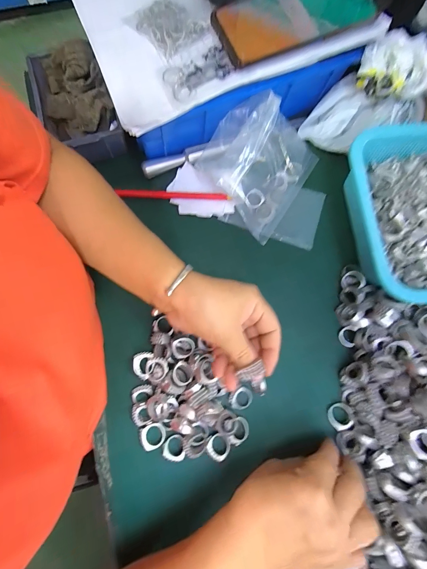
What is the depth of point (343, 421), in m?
0.285
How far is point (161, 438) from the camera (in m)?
0.278
